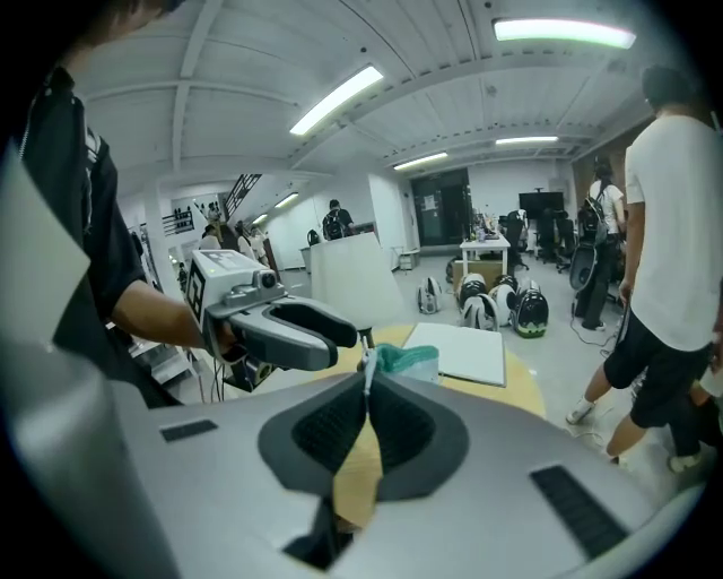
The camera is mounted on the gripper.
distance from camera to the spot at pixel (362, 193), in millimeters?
about 3633 millimeters

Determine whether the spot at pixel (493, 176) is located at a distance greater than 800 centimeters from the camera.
no

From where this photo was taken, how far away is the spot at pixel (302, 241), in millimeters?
about 5273 millimeters

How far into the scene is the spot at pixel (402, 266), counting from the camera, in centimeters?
about 440.2 centimeters

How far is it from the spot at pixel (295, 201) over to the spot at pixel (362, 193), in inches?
about 101.9 inches

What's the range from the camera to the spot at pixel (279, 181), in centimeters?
about 377.3 centimeters

